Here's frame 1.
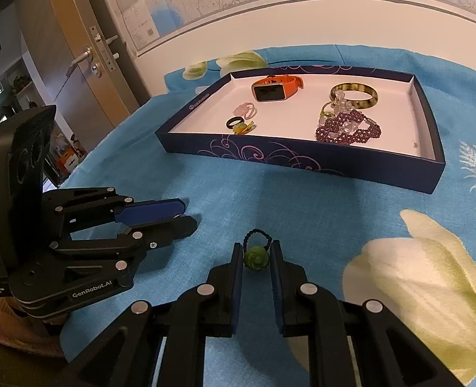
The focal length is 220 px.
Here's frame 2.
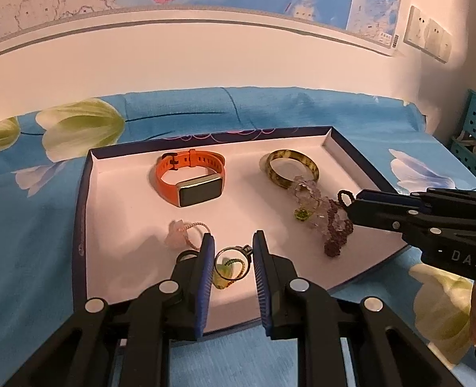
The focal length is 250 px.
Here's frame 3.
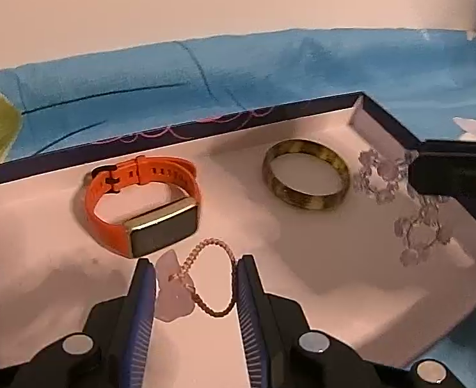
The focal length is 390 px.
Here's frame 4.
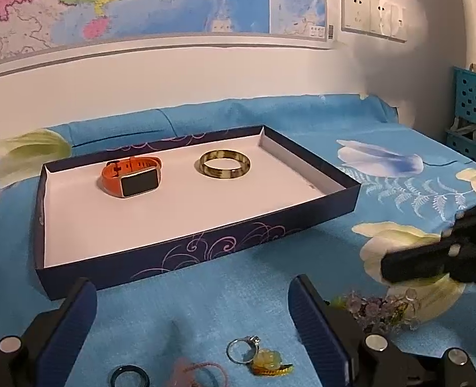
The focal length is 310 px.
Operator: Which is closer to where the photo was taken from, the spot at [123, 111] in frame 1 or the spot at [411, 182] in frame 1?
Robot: spot at [411, 182] in frame 1
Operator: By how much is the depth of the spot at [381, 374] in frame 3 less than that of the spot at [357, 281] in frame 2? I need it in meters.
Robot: 0.106
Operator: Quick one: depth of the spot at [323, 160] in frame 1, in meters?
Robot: 0.151
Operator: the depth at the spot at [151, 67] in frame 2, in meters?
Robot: 0.265
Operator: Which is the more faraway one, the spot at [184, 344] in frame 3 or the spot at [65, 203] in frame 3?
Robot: spot at [65, 203] in frame 3
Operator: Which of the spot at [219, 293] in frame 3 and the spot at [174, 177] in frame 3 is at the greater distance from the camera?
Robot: spot at [174, 177] in frame 3
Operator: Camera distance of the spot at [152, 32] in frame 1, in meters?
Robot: 0.443
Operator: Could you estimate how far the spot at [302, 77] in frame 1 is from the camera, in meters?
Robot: 0.274
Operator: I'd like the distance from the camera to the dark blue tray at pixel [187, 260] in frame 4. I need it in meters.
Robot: 0.230
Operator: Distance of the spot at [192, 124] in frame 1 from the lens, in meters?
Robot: 0.289
